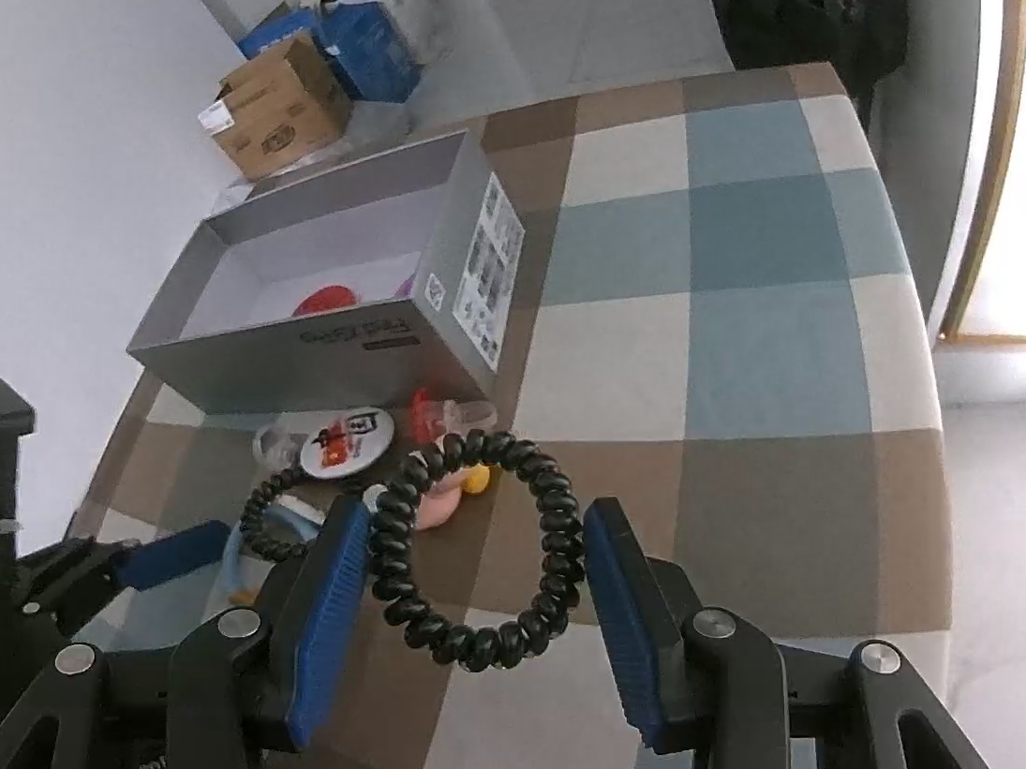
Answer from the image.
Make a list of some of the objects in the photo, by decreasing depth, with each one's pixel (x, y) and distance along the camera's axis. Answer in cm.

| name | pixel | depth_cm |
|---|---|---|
| brown cardboard box | [285, 104] | 105.6 |
| red object | [327, 298] | 30.0 |
| gray cardboard box | [379, 277] | 29.5 |
| red object | [424, 413] | 21.0 |

